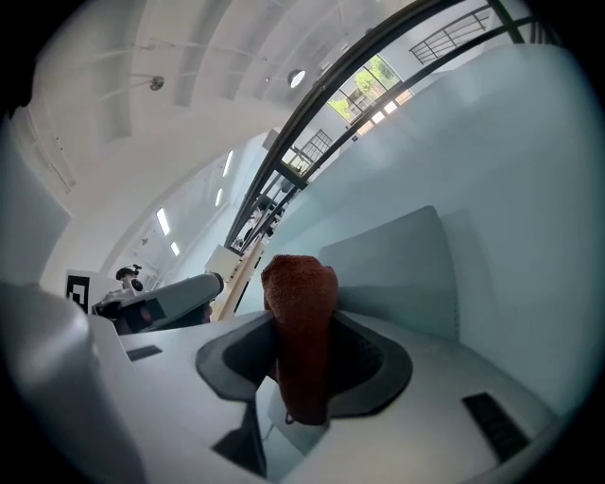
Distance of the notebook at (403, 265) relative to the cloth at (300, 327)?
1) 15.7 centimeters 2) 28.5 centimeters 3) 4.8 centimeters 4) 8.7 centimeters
4

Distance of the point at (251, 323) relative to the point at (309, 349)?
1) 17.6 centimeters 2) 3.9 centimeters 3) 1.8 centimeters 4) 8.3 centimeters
2

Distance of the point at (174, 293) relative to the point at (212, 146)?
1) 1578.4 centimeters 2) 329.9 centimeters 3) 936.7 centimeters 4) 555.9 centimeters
2

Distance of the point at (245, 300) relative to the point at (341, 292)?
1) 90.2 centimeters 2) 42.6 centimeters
2

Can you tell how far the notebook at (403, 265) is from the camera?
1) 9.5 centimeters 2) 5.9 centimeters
1

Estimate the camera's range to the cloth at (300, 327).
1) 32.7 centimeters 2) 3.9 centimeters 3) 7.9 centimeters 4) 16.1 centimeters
3

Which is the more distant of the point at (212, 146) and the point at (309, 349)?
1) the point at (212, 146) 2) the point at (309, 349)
1

